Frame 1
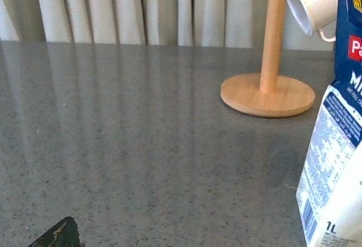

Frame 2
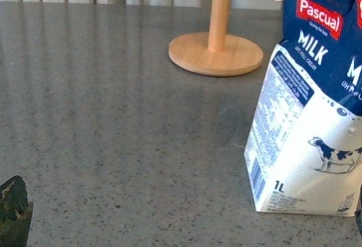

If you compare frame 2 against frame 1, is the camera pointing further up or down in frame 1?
up

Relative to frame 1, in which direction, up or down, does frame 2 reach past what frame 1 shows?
down

